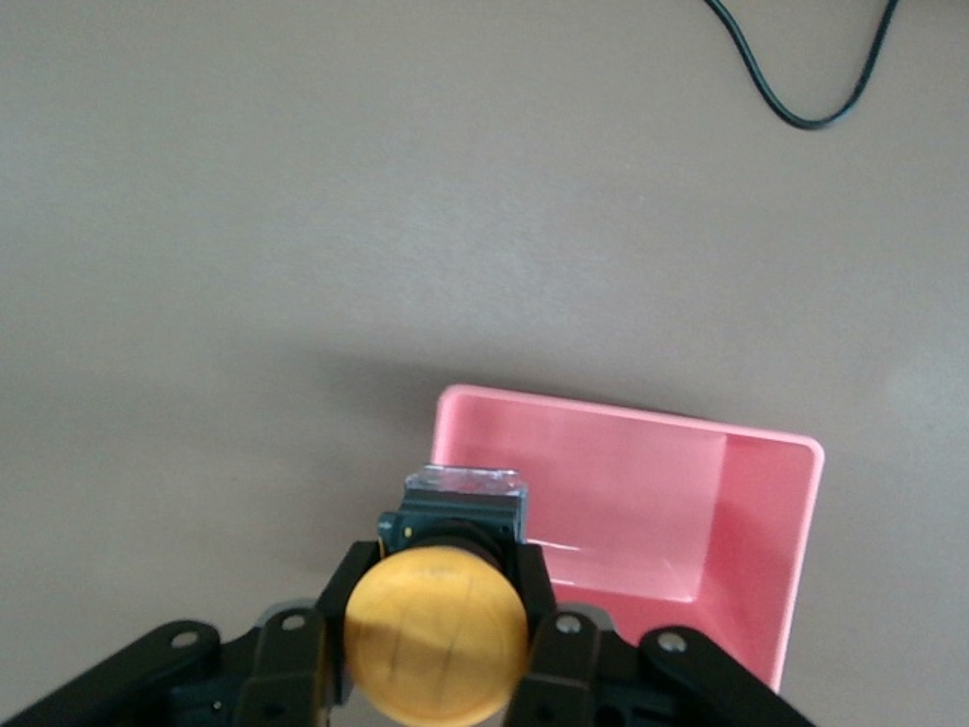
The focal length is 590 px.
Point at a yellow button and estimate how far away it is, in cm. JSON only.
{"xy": [435, 632], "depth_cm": 11.7}
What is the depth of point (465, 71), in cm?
27.9
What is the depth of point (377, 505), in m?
0.295
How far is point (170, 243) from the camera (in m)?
0.286
